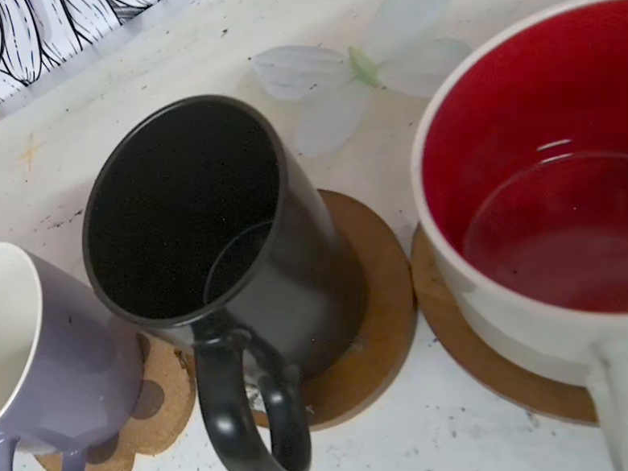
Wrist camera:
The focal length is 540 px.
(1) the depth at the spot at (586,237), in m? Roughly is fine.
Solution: 0.23 metres
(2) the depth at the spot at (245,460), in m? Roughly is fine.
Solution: 0.17 metres
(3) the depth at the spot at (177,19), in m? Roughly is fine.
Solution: 0.38 metres
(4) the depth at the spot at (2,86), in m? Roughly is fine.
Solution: 0.44 metres
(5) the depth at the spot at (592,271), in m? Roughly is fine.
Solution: 0.23 metres
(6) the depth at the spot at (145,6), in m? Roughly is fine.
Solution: 0.43 metres
